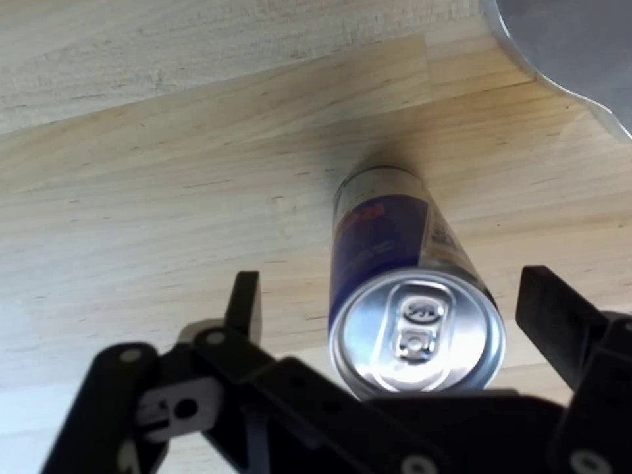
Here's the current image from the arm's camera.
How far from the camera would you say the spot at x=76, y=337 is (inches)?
Estimated at 12.2 inches.
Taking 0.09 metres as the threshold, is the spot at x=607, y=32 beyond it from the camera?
yep
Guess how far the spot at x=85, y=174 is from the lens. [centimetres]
26.9 centimetres, roughly.
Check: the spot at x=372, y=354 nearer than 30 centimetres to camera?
yep
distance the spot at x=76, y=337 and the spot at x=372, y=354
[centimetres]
It comes to 24.0 centimetres.
